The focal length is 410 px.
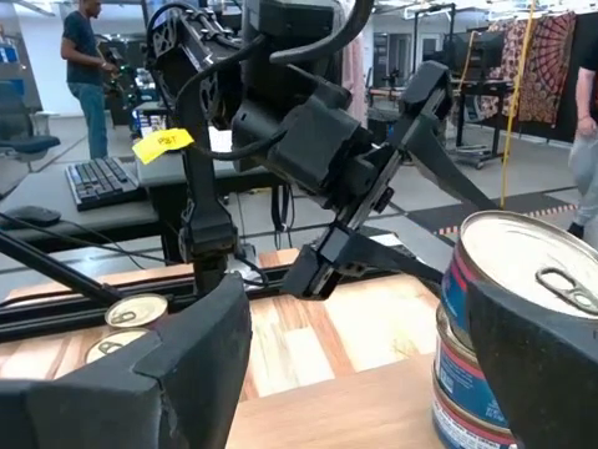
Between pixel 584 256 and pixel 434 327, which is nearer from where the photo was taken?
pixel 584 256

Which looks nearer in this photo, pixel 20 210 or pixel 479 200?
pixel 479 200

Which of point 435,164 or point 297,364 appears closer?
point 435,164

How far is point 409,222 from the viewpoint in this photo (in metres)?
3.190

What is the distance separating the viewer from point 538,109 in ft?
17.393

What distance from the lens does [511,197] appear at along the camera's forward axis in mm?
3605

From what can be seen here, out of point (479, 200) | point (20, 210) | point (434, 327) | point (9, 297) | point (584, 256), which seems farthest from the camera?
point (20, 210)

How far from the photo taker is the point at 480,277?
0.198 metres

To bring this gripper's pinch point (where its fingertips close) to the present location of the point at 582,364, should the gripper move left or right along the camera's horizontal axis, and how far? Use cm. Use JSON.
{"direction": "right", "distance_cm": 3.0}

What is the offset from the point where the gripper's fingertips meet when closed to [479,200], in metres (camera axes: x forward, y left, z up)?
(0.155, -0.103, 0.035)

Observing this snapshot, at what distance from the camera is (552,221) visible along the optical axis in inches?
120.10

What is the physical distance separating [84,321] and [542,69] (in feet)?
20.043

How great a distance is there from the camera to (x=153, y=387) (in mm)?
62

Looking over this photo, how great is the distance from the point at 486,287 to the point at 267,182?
3.148 feet

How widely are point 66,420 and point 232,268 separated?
72.2 cm

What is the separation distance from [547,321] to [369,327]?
1.847ft

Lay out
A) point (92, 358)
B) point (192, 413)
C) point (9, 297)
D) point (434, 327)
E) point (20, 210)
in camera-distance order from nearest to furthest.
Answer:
point (192, 413), point (92, 358), point (434, 327), point (9, 297), point (20, 210)

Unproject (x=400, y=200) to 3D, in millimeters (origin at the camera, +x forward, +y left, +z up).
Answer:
(3670, -940, 223)

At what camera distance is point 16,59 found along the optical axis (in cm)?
494.1

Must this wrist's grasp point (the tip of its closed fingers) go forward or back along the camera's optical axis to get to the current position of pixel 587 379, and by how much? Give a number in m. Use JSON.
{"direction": "back", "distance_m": 0.045}

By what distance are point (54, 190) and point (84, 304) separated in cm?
57.7

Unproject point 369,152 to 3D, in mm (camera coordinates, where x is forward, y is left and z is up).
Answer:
(281, -50, 50)

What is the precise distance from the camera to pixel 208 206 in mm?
628

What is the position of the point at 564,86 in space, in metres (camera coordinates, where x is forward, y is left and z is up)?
(4.980, -3.447, 1.784)

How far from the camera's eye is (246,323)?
0.348ft

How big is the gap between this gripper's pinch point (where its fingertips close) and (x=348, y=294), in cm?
60.8

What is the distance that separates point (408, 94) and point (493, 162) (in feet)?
16.464
